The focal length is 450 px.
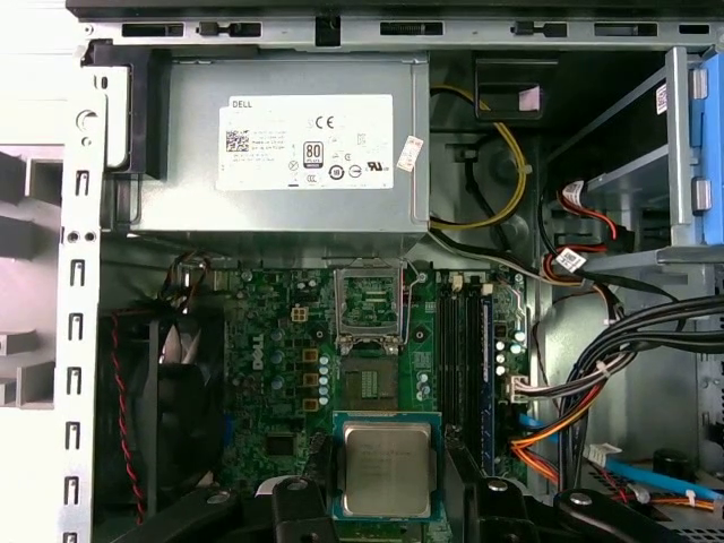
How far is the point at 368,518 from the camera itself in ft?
0.504

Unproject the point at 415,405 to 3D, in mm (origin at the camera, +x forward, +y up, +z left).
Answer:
(336, -96, -41)

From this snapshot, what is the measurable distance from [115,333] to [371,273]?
18.7 centimetres

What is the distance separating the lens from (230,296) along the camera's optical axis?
338 millimetres

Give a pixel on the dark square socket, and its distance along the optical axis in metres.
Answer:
(371, 382), 0.336 metres

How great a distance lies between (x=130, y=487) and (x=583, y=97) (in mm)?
306

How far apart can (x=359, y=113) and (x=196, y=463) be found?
211 millimetres

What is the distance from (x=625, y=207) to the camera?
1.081ft

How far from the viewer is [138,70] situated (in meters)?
0.191

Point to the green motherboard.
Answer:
(266,338)

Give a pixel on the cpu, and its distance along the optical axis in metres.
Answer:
[387, 467], 0.154 metres

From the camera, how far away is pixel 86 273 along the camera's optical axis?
0.184m

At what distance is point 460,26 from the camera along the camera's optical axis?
19.2 cm

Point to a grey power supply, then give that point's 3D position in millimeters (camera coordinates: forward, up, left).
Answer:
[283, 140], at (201, 61, 35)

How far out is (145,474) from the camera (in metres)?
0.195

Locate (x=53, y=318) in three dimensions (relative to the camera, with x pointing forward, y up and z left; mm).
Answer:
(351, -32, 242)

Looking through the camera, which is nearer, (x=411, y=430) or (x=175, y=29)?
(x=411, y=430)

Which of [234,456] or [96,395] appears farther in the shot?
[234,456]

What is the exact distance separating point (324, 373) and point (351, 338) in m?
0.033

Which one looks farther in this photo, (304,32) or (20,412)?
(20,412)

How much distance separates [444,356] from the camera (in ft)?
1.085
